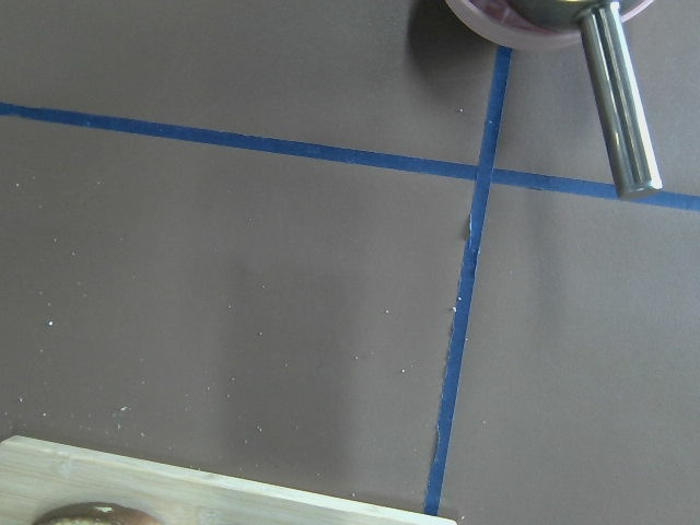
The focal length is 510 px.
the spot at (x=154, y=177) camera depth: 368 millimetres.
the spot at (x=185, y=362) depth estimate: 368 millimetres.
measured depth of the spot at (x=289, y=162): 360 millimetres.
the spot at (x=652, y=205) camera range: 342 millimetres.
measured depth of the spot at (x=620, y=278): 344 millimetres.
